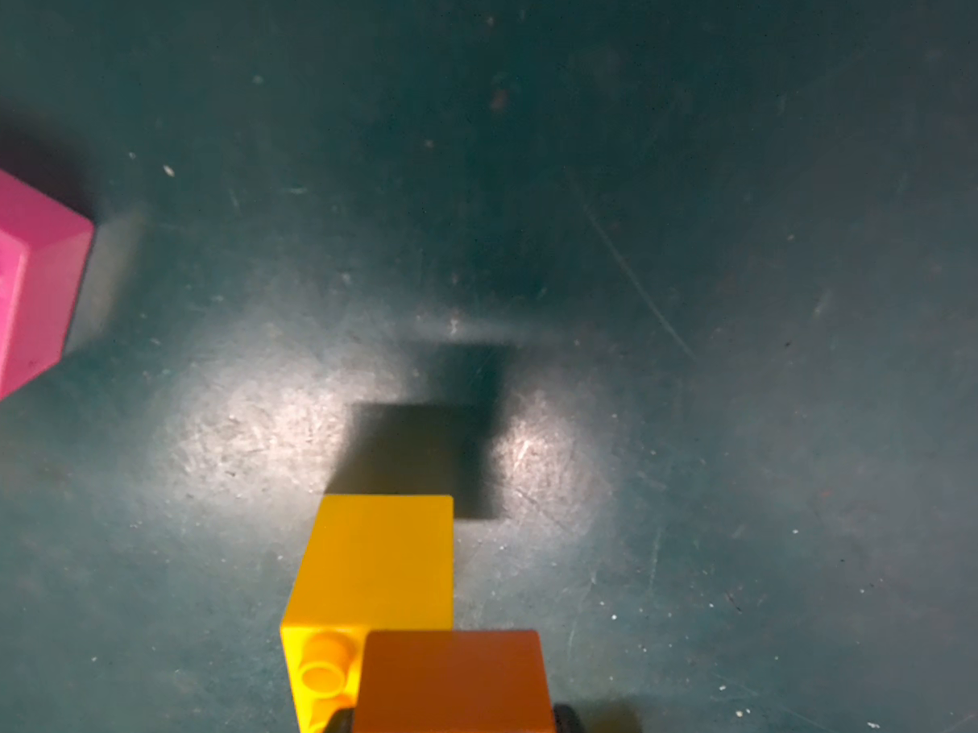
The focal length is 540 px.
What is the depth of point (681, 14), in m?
0.087
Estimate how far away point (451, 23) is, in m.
0.088
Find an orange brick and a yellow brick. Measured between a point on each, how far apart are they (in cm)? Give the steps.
Orange brick: pixel (455, 715), depth ≈ 8.4 cm
Yellow brick: pixel (375, 574), depth ≈ 11.0 cm
Gap in the image plane ≈ 2.1 cm
Depth gap = 11.0 − 8.4 = 2.6 cm
Straight-line distance = √(gap in the image plane² + depth gap²) = √(2.1² + 2.6²) = 3.3 cm
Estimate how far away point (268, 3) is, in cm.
8.8
